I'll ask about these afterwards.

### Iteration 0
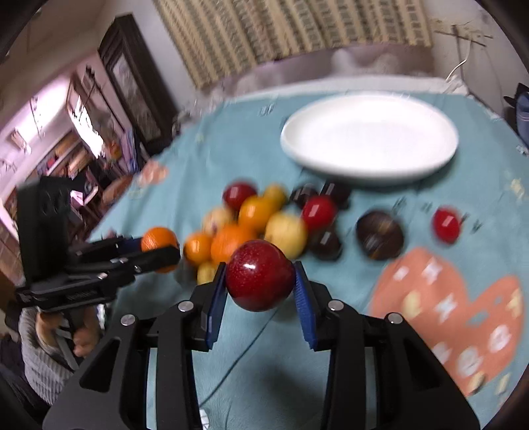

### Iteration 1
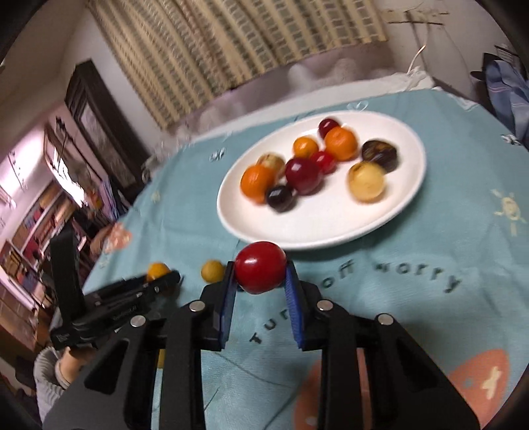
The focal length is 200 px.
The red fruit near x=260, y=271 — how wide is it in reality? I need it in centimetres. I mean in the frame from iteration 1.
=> approximately 3.0 cm
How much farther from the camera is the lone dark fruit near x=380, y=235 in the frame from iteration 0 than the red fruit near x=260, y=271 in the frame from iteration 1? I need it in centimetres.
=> 2.8 cm
